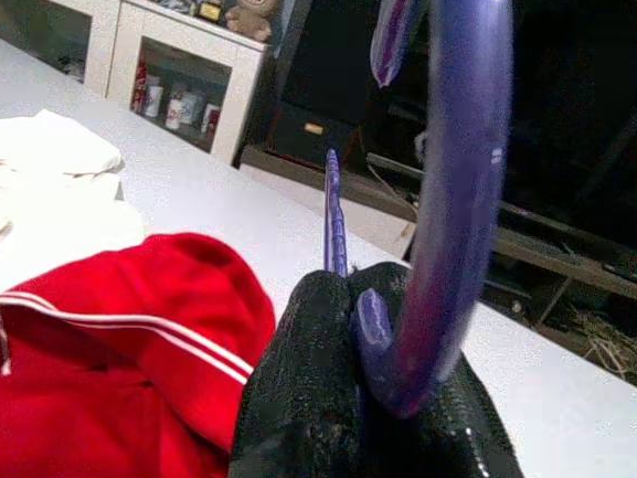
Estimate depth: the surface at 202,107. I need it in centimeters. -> about 134.2cm
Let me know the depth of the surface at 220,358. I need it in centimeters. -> about 20.9cm
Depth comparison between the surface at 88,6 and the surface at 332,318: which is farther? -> the surface at 88,6
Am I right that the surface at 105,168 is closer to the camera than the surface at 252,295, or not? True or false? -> false
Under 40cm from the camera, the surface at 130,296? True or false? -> true
